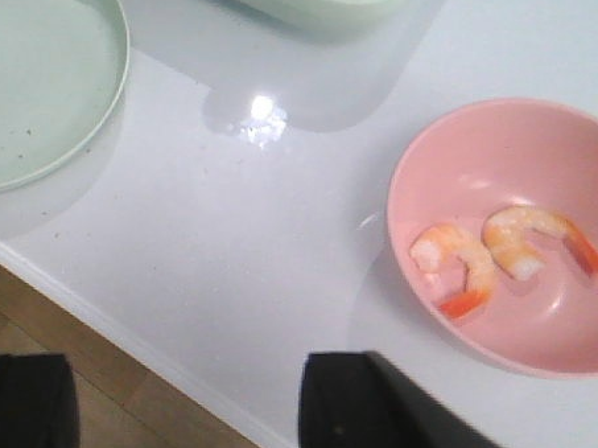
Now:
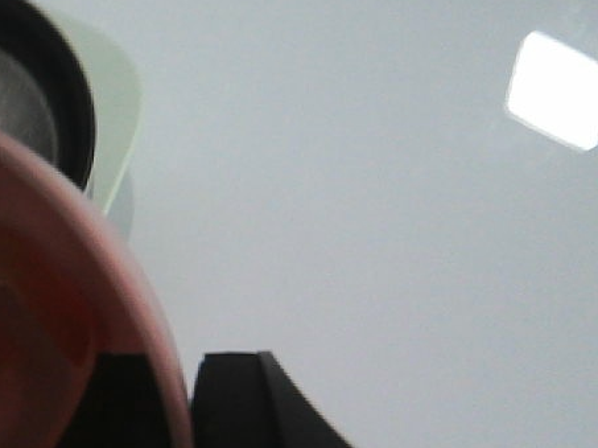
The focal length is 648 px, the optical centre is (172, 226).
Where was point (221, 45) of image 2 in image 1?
out of view
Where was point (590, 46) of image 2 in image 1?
out of view
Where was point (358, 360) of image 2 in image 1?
out of view
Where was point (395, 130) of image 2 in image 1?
out of view
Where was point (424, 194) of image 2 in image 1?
out of view
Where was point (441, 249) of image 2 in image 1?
out of view
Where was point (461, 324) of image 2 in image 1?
out of view
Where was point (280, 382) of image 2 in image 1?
on the gripper
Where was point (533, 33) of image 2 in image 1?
out of view
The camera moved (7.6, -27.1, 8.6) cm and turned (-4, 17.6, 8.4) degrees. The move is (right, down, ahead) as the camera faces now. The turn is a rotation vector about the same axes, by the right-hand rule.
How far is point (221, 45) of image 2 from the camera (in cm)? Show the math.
Match in image 1: out of view, so can't triangulate
Estimated depth ≈ 44.3 cm
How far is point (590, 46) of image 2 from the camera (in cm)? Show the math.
Match in image 1: out of view, so can't triangulate
Estimated depth ≈ 51.7 cm
